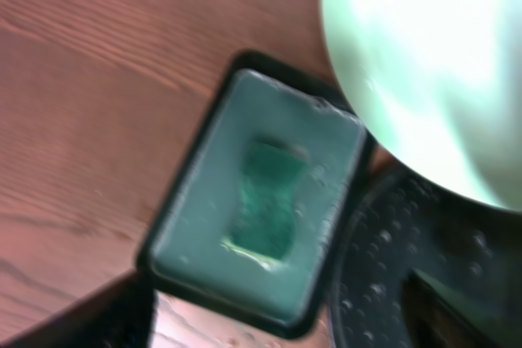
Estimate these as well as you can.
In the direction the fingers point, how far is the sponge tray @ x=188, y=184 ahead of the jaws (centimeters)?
about 23.7cm

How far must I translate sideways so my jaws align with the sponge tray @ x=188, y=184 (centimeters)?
left 10.0cm

